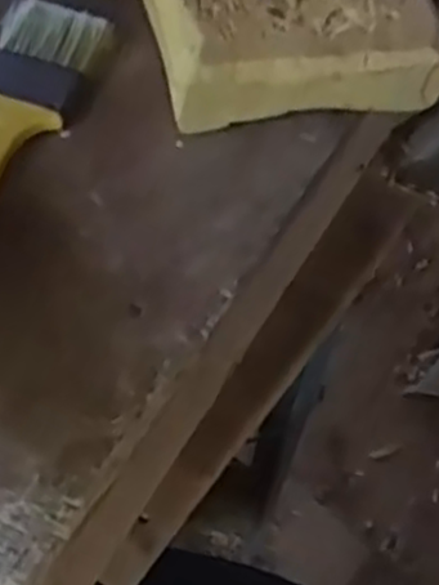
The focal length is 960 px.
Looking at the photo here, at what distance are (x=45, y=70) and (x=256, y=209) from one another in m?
0.123

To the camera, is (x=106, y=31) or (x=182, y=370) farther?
(x=106, y=31)

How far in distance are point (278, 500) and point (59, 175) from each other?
76.8 centimetres

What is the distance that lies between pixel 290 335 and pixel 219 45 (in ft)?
0.549

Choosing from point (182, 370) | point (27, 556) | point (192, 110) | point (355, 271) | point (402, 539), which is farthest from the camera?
point (402, 539)

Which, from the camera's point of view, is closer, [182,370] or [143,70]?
[182,370]

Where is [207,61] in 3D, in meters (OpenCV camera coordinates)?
(-0.005, -0.105, 0.437)

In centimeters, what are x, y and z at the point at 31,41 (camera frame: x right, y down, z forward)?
(-9.3, -12.4, 47.7)

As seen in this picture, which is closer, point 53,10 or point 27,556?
point 27,556

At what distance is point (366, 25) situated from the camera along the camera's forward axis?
457mm

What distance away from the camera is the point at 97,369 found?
400 millimetres

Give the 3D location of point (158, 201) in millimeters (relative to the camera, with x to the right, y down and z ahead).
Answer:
(-27, -41, 434)

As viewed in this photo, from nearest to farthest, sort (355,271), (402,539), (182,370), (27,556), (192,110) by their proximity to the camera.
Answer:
(27,556), (182,370), (192,110), (355,271), (402,539)

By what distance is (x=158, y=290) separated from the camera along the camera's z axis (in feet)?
1.367

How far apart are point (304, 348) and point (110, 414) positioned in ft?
0.567

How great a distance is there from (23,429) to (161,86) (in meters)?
0.183

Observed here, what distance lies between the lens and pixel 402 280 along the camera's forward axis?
4.299 ft

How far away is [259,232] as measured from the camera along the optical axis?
442 millimetres

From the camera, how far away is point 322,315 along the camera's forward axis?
0.540m

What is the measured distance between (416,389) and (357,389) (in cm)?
7.9

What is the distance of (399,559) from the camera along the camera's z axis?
3.696ft

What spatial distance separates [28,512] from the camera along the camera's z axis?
0.364 m

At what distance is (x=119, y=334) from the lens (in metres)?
0.409
